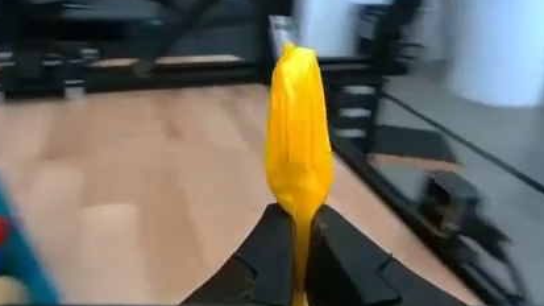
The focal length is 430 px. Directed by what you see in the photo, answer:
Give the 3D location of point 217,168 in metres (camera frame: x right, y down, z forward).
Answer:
(-0.059, 0.016, 0.465)

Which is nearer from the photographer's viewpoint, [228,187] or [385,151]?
[228,187]

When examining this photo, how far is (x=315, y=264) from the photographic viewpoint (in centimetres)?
8.4

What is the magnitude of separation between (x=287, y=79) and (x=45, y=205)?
1.188ft

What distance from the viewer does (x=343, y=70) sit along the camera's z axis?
2.544ft

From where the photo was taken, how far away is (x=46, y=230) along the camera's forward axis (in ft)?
1.155

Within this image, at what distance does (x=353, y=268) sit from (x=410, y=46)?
792mm

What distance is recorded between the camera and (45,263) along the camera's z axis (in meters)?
0.318

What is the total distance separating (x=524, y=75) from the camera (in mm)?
3198

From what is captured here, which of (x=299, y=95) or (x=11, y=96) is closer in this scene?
(x=299, y=95)

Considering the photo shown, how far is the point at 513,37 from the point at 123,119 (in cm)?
330.5

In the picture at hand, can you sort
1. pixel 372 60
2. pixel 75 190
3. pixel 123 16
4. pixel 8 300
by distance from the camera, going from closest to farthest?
pixel 8 300 < pixel 75 190 < pixel 372 60 < pixel 123 16

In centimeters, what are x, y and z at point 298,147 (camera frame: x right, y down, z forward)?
(0.6, -0.1, 9.2)

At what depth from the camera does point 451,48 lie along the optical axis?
3.494m

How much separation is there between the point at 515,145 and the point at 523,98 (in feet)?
2.658

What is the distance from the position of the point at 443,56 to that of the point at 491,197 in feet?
5.980

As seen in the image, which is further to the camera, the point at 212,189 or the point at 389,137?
the point at 389,137

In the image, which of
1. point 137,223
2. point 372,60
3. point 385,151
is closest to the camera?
point 137,223

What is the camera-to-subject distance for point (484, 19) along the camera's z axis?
125.36 inches

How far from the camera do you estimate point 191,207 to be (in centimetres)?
39.5

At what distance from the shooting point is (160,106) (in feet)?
2.008

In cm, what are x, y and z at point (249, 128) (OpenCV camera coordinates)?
(-3.0, -3.2, 56.2)

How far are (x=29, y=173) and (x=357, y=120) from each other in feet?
1.884
